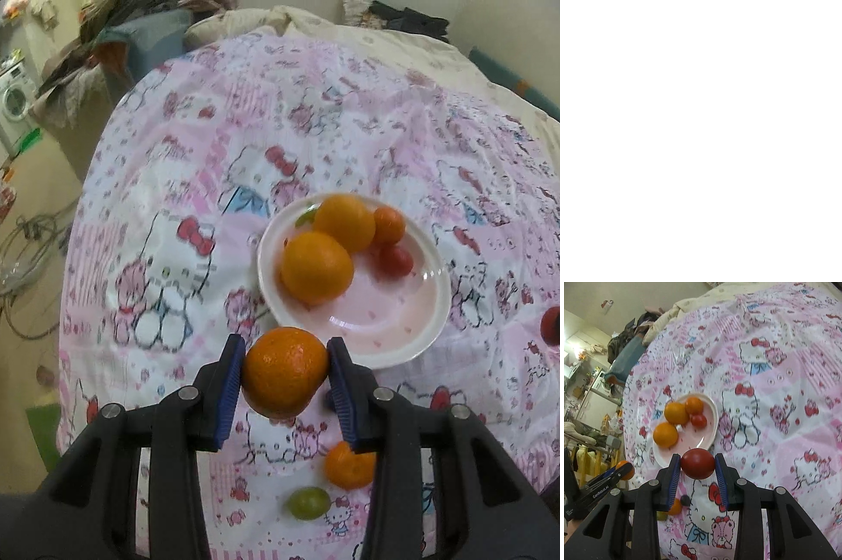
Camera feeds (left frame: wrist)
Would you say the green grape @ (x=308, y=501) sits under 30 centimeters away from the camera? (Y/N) Y
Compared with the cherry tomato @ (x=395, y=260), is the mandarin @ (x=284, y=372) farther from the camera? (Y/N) N
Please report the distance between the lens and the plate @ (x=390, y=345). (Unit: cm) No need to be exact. 22 centimeters
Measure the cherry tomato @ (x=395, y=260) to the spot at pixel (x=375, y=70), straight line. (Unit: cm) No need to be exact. 65 centimeters
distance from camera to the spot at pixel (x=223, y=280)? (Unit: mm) 233 millimeters
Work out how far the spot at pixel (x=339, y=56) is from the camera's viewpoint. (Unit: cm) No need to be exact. 49 centimeters
